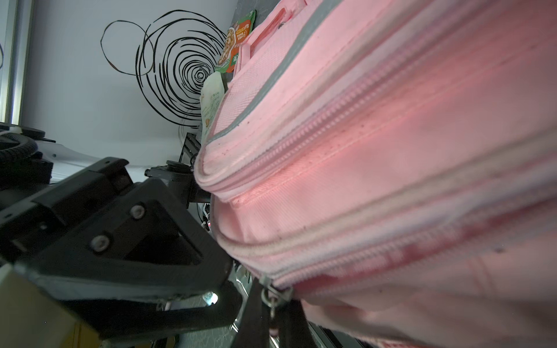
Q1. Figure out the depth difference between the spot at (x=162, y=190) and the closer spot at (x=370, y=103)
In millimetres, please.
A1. 69 millimetres

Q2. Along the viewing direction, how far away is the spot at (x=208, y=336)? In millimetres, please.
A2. 429 millimetres

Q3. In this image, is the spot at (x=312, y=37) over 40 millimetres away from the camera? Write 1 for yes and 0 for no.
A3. 1

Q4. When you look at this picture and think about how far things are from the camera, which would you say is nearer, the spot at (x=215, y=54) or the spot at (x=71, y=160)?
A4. the spot at (x=71, y=160)

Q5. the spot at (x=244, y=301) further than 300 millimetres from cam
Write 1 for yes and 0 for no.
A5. 1

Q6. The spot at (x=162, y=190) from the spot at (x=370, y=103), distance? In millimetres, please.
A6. 121 millimetres

